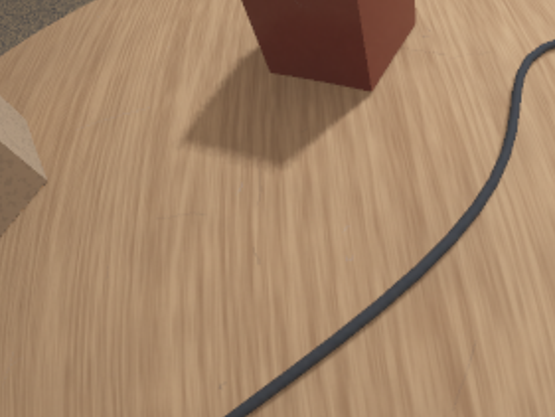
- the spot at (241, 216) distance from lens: 18.0 centimetres
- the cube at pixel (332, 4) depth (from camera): 15.8 centimetres
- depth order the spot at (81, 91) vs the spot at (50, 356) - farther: The spot at (81, 91)
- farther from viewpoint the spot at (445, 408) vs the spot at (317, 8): The spot at (317, 8)
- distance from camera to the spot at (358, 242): 15.8 centimetres
